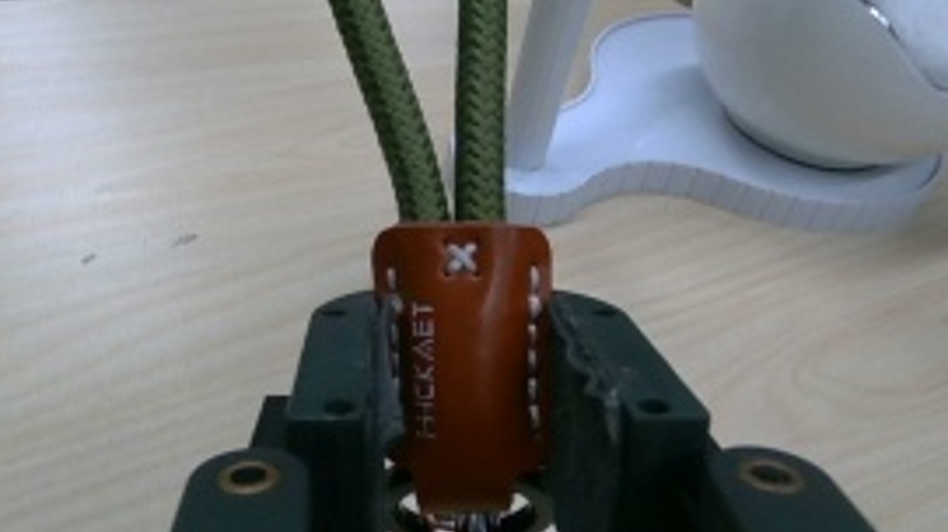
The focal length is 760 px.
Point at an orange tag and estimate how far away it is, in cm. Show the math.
Pixel: (460, 274)
Edges: (461, 225), (461, 512)
Size in the image = 512 − 225 = 287 px
Real size ≈ 3.6 cm
Distance from the camera = focal length × real size / size in the image = 760 × 3.6 / 287 = 9.5 cm
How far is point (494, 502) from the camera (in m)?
0.09
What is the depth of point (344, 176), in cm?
30.3
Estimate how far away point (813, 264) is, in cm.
30.2
